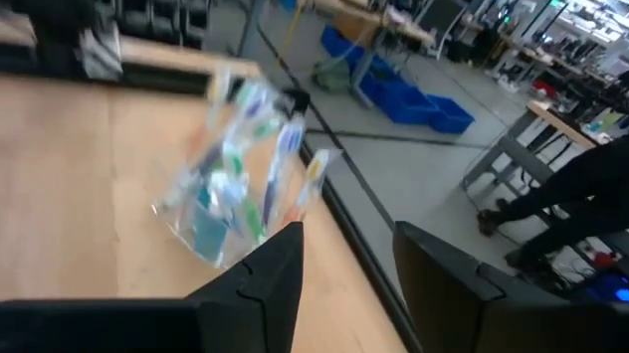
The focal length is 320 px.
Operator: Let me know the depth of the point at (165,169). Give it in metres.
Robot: It's roughly 0.455 m from the lens.
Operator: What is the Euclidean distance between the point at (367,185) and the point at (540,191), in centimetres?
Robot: Around 107.1 cm, point to point.
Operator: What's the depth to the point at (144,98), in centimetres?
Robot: 54.7 cm or so.
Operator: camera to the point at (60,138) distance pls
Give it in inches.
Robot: Looks like 16.6 in.
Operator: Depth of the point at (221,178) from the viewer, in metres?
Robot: 0.355 m, roughly.
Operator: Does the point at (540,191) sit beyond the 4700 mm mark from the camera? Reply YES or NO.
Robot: NO
